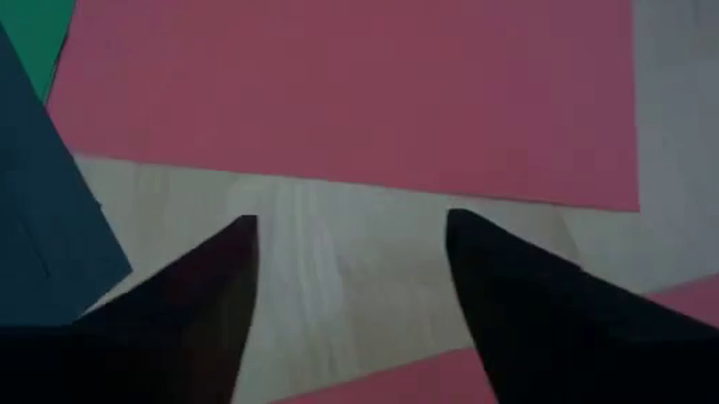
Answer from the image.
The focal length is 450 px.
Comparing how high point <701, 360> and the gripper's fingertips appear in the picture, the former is lower.
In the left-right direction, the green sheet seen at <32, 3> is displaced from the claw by 18.1 cm left.
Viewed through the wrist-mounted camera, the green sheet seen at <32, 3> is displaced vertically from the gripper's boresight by 4.7 cm up.
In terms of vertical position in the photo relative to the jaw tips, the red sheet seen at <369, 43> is further up.
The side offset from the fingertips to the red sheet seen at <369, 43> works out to 1.9 cm right.
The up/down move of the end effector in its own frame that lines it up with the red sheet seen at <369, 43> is 3.1 cm up.
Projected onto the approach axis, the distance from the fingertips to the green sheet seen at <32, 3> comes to 19.7 cm.
